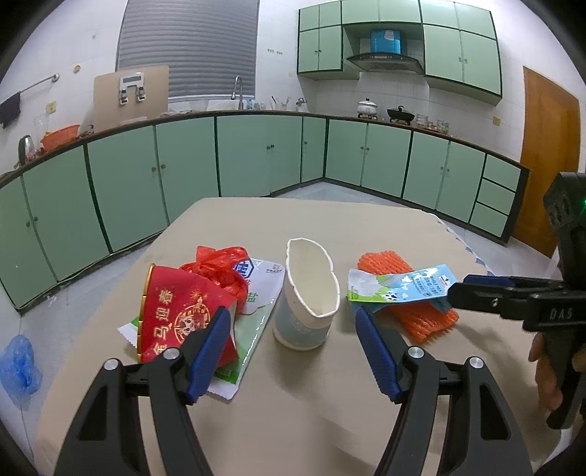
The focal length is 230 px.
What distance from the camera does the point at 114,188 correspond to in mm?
926

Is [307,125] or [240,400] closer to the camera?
[240,400]

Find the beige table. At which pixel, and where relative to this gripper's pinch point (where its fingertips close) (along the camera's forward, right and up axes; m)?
(366, 238), offset (0.211, 0.118, 0.051)

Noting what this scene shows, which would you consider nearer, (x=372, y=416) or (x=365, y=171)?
(x=372, y=416)

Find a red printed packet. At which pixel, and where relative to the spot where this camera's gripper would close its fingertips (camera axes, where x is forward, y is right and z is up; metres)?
(176, 311), offset (0.019, -0.088, -0.013)

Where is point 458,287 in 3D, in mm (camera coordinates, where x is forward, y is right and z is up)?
(123, 115, -26)

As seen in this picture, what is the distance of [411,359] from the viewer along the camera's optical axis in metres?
0.066

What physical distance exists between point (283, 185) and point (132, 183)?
1321mm

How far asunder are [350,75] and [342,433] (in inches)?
114.30

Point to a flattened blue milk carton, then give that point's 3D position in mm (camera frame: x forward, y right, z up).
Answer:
[403, 286], at (189, 103, -34)

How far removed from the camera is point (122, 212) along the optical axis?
1.019m

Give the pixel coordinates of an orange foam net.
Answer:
(421, 315)

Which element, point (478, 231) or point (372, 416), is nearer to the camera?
point (372, 416)

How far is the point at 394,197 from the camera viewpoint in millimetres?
2003

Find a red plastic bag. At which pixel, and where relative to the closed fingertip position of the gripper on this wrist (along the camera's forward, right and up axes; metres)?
(220, 264), offset (0.062, -0.064, 0.021)

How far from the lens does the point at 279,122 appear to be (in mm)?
1652

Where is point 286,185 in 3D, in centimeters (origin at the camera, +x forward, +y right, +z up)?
(203.5, -5.9, 59.7)

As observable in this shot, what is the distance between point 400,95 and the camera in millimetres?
1847

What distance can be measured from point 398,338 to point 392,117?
7.953 feet

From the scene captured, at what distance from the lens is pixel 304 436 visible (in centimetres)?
11.2

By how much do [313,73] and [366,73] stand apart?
637 mm

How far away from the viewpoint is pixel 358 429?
0.376 feet
